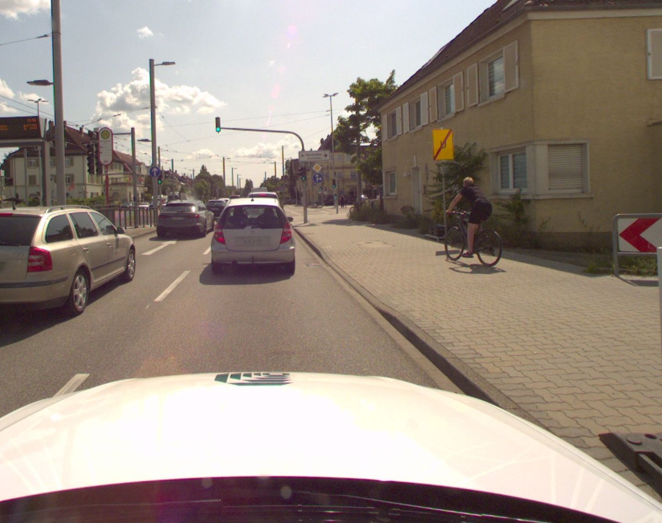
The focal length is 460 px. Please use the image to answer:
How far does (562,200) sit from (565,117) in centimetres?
218

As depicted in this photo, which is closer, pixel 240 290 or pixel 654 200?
pixel 240 290

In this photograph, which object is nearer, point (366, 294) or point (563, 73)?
point (366, 294)

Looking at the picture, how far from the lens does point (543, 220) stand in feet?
42.8

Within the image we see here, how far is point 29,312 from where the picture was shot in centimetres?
476

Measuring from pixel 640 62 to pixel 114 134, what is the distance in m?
18.6

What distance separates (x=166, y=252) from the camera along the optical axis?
42.0 feet

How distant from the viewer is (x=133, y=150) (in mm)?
18887

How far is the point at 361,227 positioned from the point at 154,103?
41.4 ft

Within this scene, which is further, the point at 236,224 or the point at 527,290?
the point at 236,224

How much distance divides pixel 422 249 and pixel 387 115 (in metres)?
13.8

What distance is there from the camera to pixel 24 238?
4637 mm

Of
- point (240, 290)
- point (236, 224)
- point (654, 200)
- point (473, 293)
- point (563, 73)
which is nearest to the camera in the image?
point (473, 293)

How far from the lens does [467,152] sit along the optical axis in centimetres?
1640

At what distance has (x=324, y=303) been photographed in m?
6.78

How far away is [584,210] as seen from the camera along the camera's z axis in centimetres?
1346

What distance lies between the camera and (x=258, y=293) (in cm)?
747

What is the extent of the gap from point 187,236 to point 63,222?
40.5 feet

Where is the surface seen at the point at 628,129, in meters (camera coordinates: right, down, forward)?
(7.59, -3.51, 13.37)

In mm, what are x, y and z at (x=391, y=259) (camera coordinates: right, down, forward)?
(1265, -72, 11115)

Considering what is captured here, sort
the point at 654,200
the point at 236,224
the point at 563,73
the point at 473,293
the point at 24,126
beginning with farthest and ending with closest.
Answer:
the point at 654,200 → the point at 563,73 → the point at 24,126 → the point at 236,224 → the point at 473,293

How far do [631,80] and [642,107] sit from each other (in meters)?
0.74

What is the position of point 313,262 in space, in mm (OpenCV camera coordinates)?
(-541, -3, 11419)
